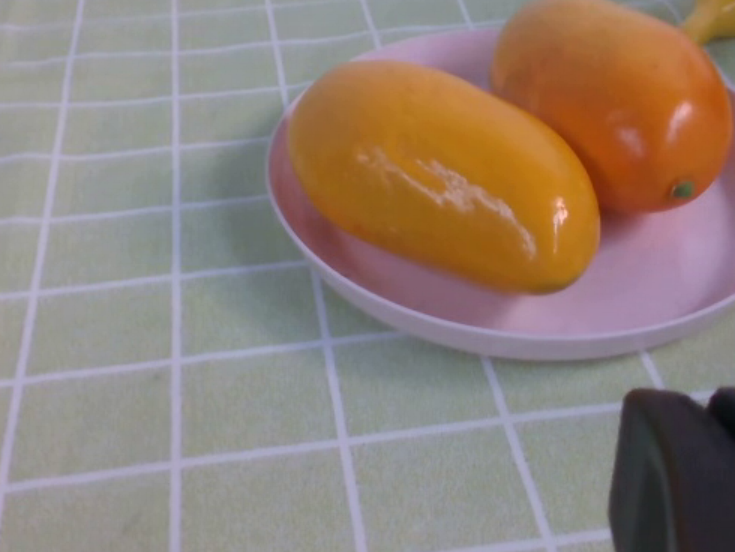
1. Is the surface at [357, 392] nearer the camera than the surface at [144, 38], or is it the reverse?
The surface at [357, 392].
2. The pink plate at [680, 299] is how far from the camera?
29.4 centimeters.
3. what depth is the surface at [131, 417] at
26.6 centimeters.
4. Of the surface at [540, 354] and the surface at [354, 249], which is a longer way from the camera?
The surface at [354, 249].
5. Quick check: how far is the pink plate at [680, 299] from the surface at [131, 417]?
17.5 centimeters.
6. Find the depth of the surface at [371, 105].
28.4 centimeters.
